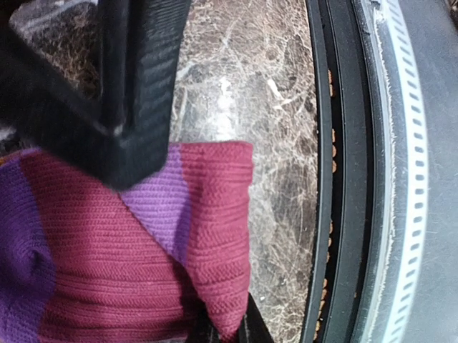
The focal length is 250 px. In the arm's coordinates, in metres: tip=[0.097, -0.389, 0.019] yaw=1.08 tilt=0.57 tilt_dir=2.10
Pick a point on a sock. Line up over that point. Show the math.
Sock: at (102, 266)
Spot straight below the gripper: (220, 290)
Offset right in the image ≈ -0.046 m
Offset up in the image ≈ 0.021 m
Image right, in the arm's axes = (cos(yaw), sin(yaw)) = (cos(1.08), sin(1.08)) = (0.471, 0.882)
Image up, in the arm's axes = (-sin(yaw), cos(yaw)) = (-0.882, 0.471)
Move = offset right × image right + offset up × image up = -0.046 × (0.471, 0.882) + 0.021 × (-0.882, 0.471) = (-0.040, -0.031) m
Target = tip + move = (0.097, -0.389) + (-0.040, -0.031) = (0.057, -0.420) m
Distance to move = √((-0.040)² + (-0.031)²) = 0.051 m
Lined up before the move (within 0.02 m)? 0.051 ≥ 0.02, so no
